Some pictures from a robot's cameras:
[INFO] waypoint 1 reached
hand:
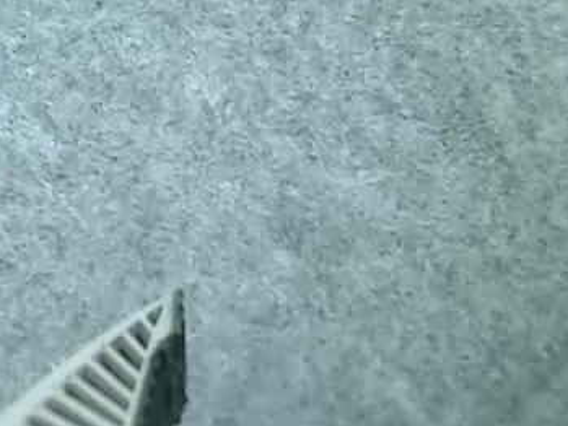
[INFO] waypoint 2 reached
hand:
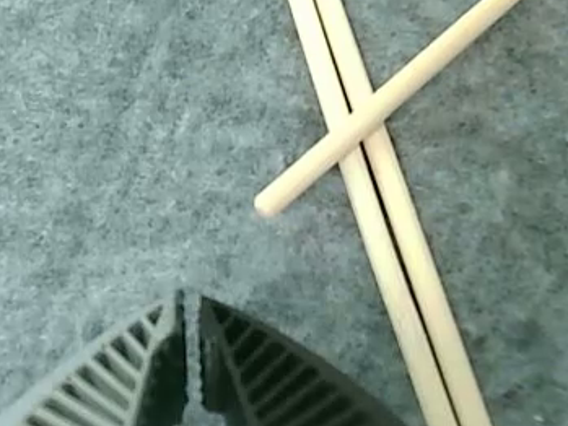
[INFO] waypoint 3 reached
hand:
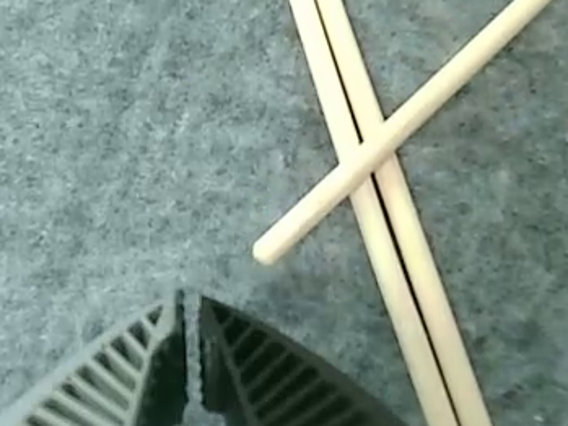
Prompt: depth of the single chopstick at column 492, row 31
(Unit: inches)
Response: 6.6 inches.

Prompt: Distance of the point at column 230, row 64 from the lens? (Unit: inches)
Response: 6.5 inches.

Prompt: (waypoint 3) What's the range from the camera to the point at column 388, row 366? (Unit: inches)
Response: 5.9 inches.

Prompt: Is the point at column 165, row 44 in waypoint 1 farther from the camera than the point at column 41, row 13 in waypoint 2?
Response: Yes.

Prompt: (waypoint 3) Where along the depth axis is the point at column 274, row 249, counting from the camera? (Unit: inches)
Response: 6.1 inches.

